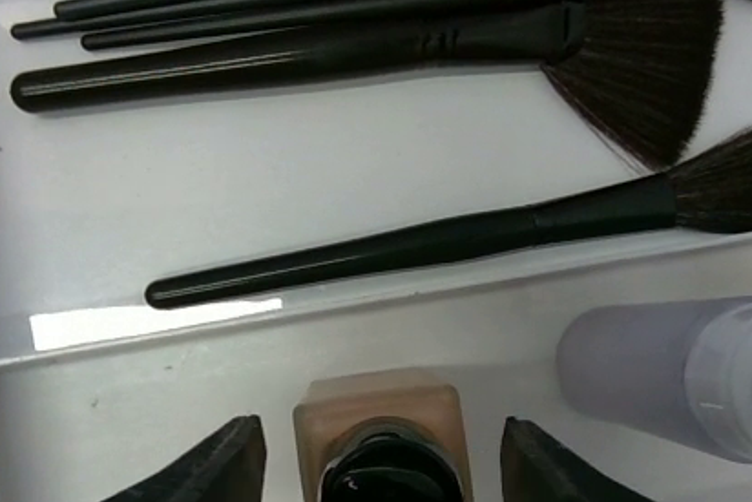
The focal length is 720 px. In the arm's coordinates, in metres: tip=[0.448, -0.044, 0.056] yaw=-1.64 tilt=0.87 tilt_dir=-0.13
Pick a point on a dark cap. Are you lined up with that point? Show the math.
Dark cap: pixel (389, 491)
Spot straight below the gripper: (379, 433)
Offset right in the image ≈ -0.001 m
Offset up in the image ≈ -0.002 m
Image right, in the arm's axes = (cos(yaw), sin(yaw)) = (cos(-1.64), sin(-1.64)) = (-0.069, -0.998)
Image up, in the arm's axes = (-sin(yaw), cos(yaw)) = (0.998, -0.069)
Move = offset right * image right + offset up * image up = -0.001 * (-0.069, -0.998) + (-0.002) * (0.998, -0.069) = (-0.002, 0.001) m
Goal = tip + move = (0.448, -0.044) + (-0.002, 0.001) = (0.446, -0.043) m
Distance to move = sqrt((-0.002)^2 + 0.001^2) = 0.002 m
Lined up (within 0.02 m)? 0.002 < 0.02, so yes
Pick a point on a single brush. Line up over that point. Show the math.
Single brush: pixel (495, 236)
Spot straight below the gripper: (379, 433)
Offset right in the image ≈ 0.033 m
Offset up in the image ≈ 0.046 m
Image right, in the arm's axes = (cos(yaw), sin(yaw)) = (cos(-1.64), sin(-1.64)) = (-0.069, -0.998)
Image up, in the arm's axes = (-sin(yaw), cos(yaw)) = (0.998, -0.069)
Move = offset right * image right + offset up * image up = 0.033 * (-0.069, -0.998) + 0.046 * (0.998, -0.069) = (0.044, -0.036) m
Goal = tip + move = (0.448, -0.044) + (0.044, -0.036) = (0.492, -0.080) m
Distance to move = sqrt(0.044^2 + (-0.036)^2) = 0.057 m
Lined up before moving (within 0.02 m)? 0.057 >= 0.02, so no
